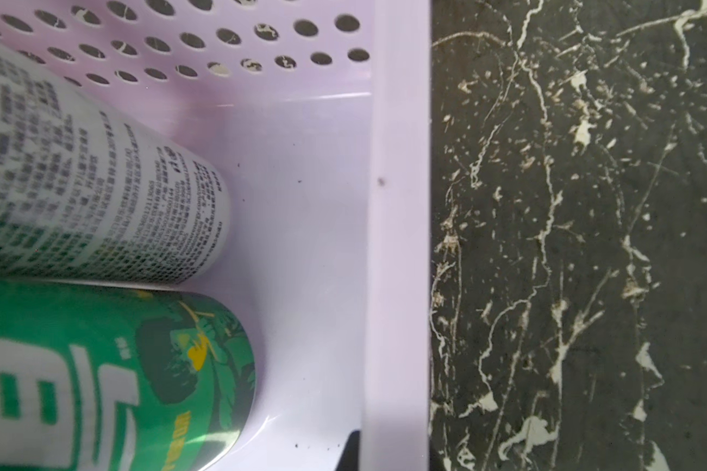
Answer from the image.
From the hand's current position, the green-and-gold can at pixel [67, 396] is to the left.
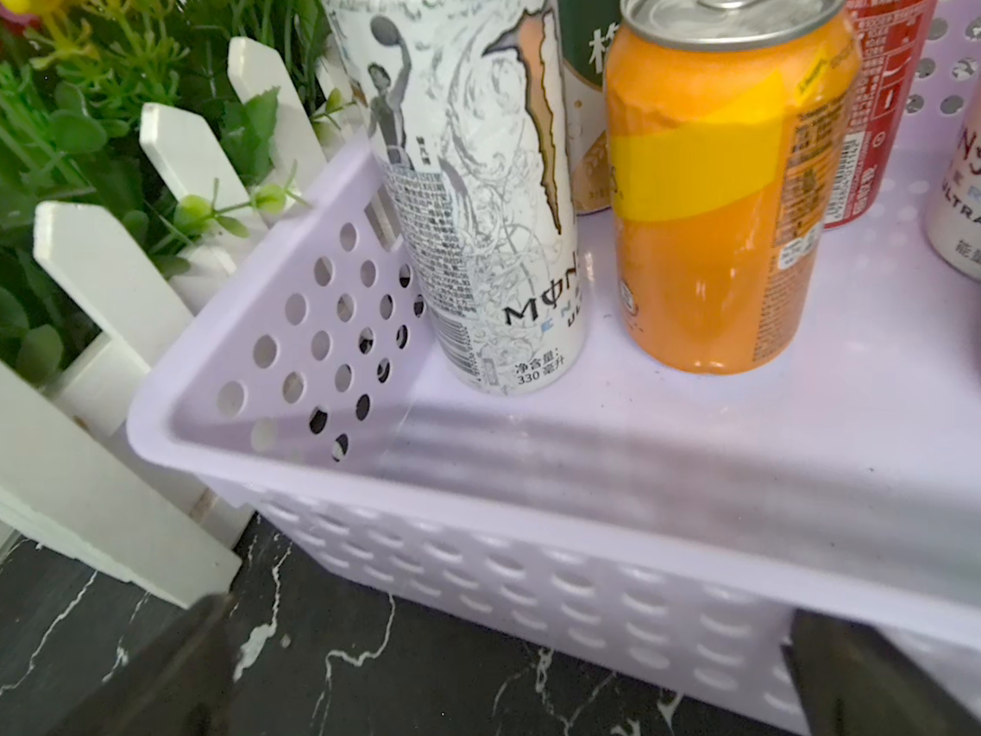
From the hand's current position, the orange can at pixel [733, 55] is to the right.
